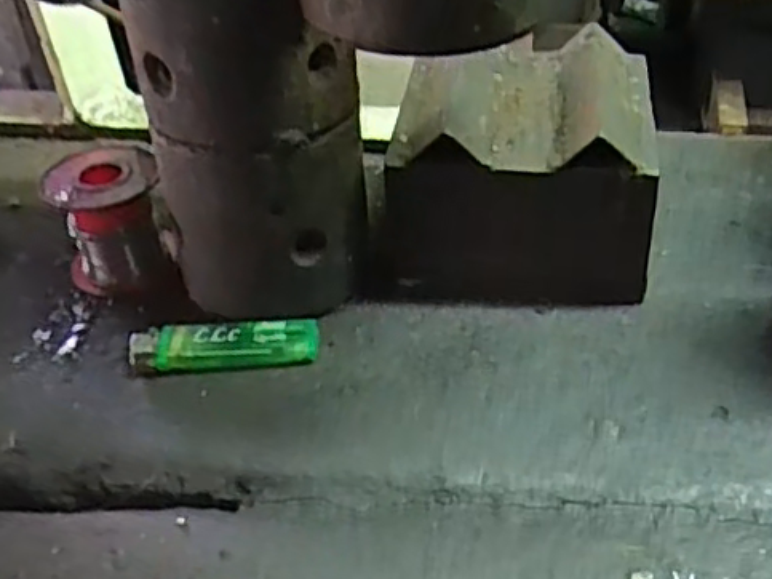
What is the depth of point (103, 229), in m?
0.409
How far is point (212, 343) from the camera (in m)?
0.387
